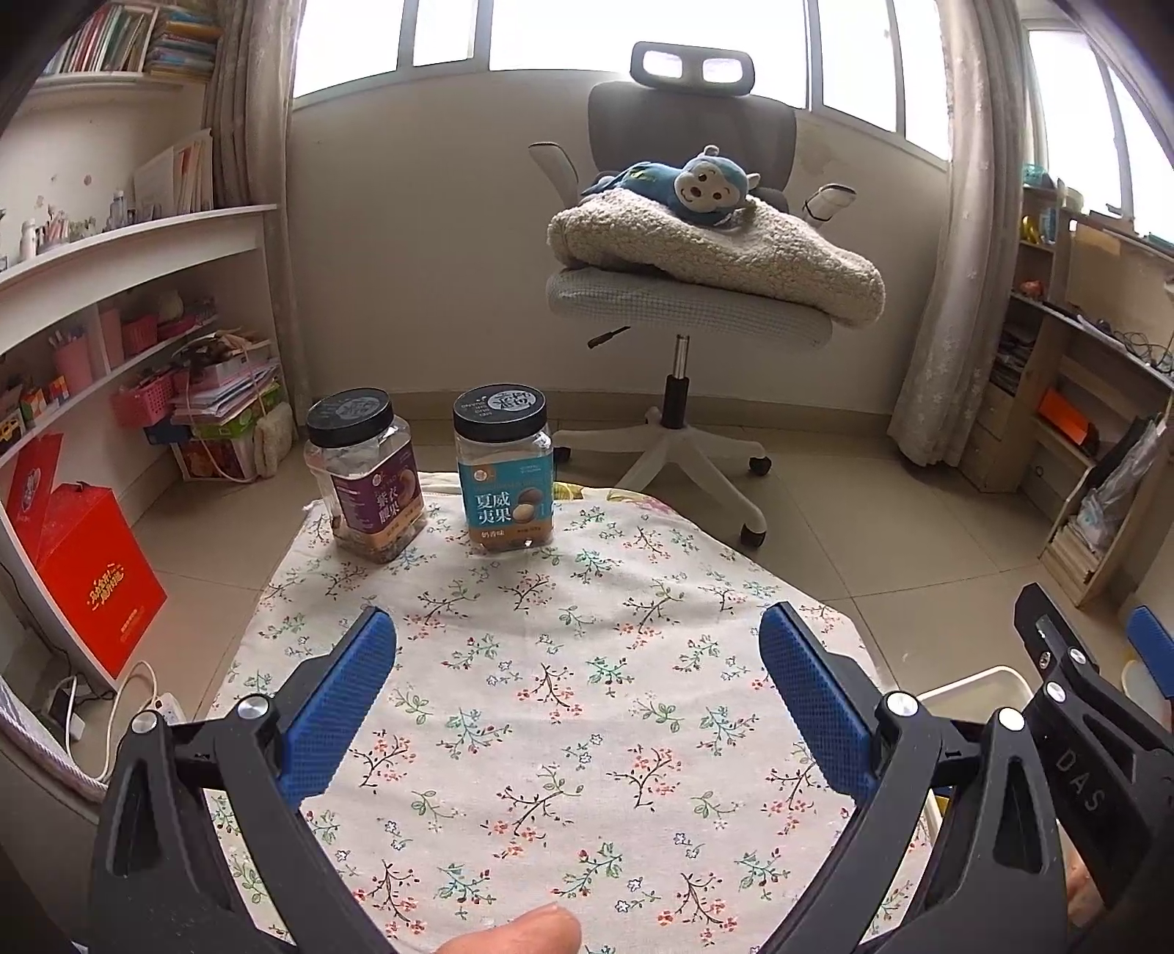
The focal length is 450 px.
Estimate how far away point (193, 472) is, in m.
1.016
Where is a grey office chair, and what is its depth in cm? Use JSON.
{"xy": [690, 309], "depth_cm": 61.3}
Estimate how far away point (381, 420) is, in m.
0.401
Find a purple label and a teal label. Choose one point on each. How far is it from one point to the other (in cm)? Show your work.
Purple label: pixel (370, 483), depth ≈ 40.6 cm
Teal label: pixel (505, 472), depth ≈ 42.6 cm
Offset across the image ≈ 13.2 cm
Depth offset = 42.6 − 40.6 = 2.0 cm
Distance = √(offset across the image² + depth offset²) = √(13.2² + 2.0²) = 13.4 cm
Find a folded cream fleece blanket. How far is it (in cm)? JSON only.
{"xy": [720, 250], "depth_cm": 56.7}
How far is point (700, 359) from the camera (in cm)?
128.8
